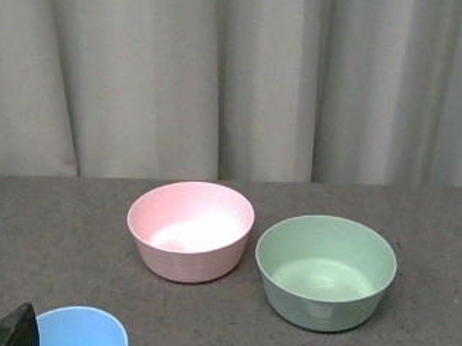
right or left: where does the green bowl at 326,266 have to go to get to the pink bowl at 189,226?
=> Left
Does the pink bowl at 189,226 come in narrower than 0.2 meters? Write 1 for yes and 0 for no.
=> 1
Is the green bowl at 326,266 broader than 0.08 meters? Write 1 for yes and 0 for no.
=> 1
